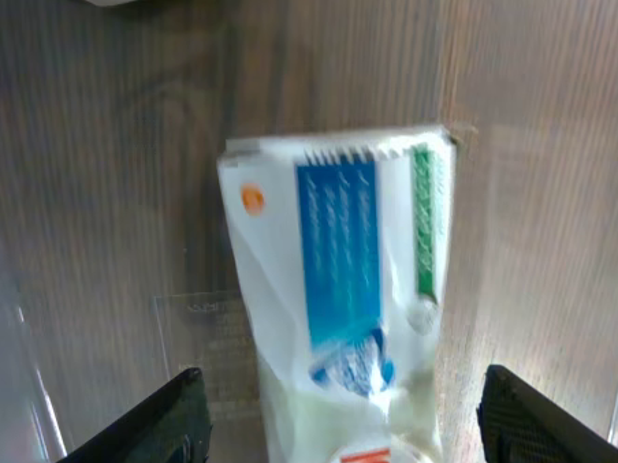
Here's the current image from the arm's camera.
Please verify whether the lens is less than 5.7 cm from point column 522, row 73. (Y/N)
N
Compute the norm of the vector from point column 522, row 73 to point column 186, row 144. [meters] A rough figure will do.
0.09 m
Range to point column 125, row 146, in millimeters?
114 mm
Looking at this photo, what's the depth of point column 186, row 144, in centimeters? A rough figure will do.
11 cm
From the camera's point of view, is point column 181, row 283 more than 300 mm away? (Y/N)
N
